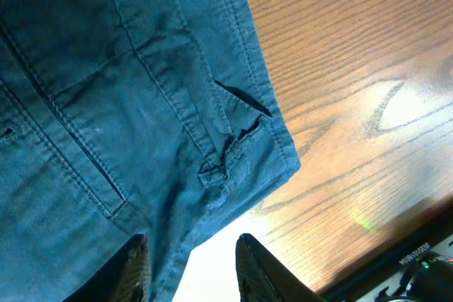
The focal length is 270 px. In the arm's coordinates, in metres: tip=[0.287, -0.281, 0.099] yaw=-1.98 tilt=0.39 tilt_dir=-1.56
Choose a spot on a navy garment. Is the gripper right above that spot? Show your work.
Navy garment: at (106, 135)
Spot straight below the gripper: (137, 155)
Error right in the picture ≈ -0.021 m
Error up in the picture ≈ 0.016 m
Picture right, in the arm's axes = (cos(yaw), sin(yaw)) = (cos(-1.98), sin(-1.98)) = (-0.398, -0.917)
Picture up, in the arm's axes = (-sin(yaw), cos(yaw)) = (0.917, -0.398)
Move = error right × picture right + error up × picture up = -0.021 × (-0.398, -0.917) + 0.016 × (0.917, -0.398) = (0.023, 0.013) m
Target = tip + move = (0.287, -0.281) + (0.023, 0.013) = (0.310, -0.268) m
Distance to move = √(0.023² + 0.013²) = 0.026 m
Lined up (within 0.02 m)? 0.026 ≥ 0.02, so no
